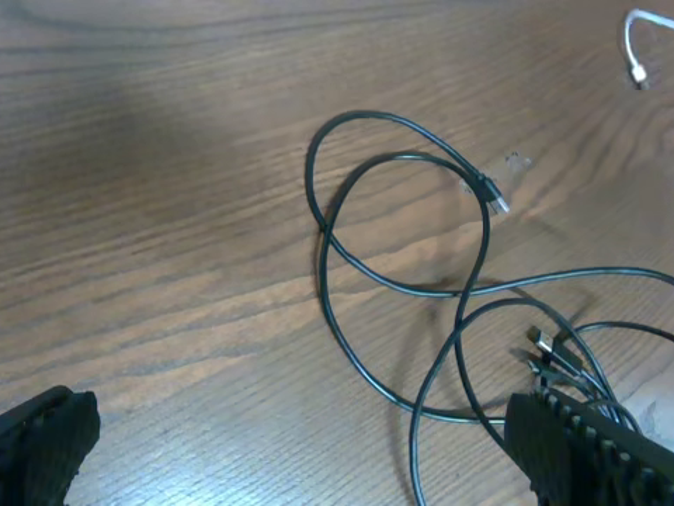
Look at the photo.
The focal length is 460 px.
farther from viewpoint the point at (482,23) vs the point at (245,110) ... The point at (482,23)
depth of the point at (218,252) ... 27.0 cm
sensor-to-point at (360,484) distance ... 27.4 cm
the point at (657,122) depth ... 48.7 cm
